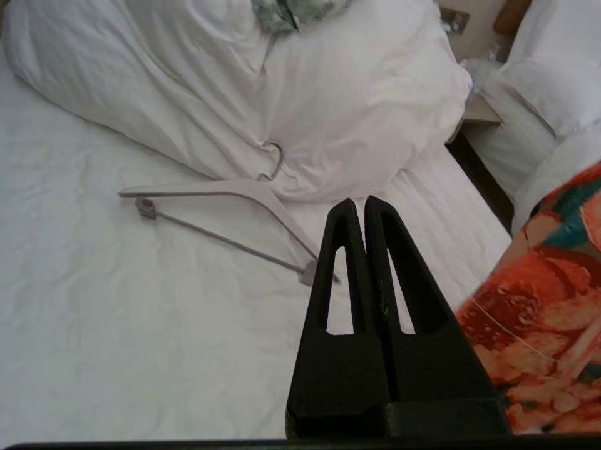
Which is the more faraway one, the spot at x=229, y=341 or the spot at x=282, y=214?
the spot at x=282, y=214

How far is it from the pillow at x=300, y=107 over to the spot at x=44, y=28?
approx. 526 millimeters

State how much farther from the camera the pillow at x=300, y=107 is than the spot at x=153, y=326.
approx. 181 millimeters

What depth would a depth sensor at the camera report for the spot at x=248, y=258?
approx. 768 millimeters

